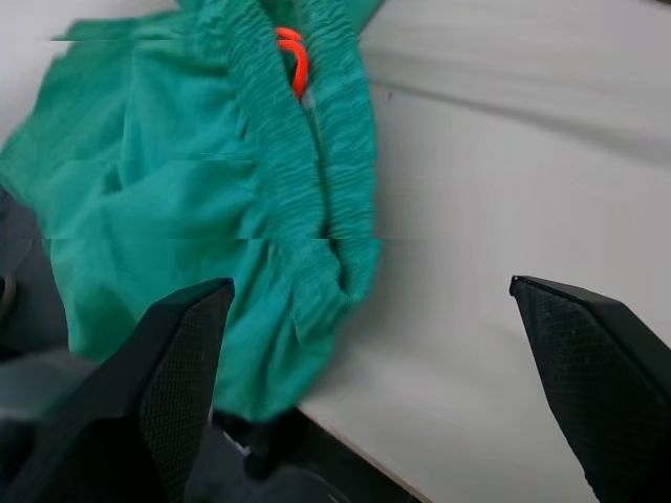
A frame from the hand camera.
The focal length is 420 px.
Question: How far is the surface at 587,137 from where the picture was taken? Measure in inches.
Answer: It's roughly 7.1 in from the lens.

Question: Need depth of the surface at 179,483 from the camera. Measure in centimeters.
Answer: 6.8 cm or so.

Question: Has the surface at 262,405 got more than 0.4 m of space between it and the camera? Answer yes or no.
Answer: no

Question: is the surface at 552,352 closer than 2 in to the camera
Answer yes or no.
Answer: no

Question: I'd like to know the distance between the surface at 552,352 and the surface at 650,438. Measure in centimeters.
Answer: Somewhere around 2.7 cm.

